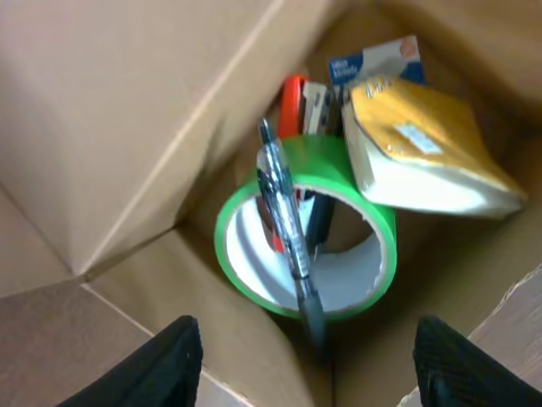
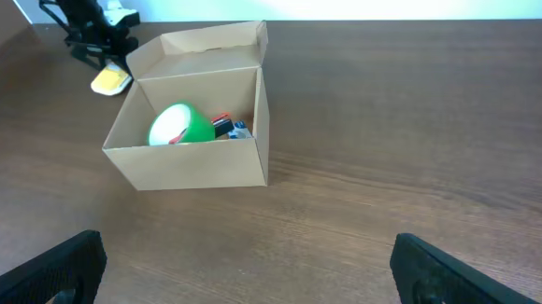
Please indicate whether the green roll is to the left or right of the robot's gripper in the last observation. Left.
